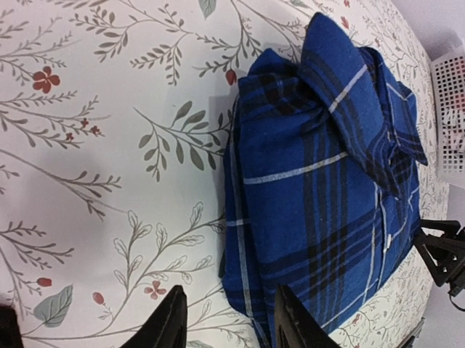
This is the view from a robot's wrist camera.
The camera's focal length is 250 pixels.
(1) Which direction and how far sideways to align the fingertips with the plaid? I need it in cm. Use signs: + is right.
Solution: 4.8
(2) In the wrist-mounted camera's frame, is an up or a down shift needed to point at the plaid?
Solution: up
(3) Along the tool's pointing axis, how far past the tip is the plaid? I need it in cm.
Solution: 5.4
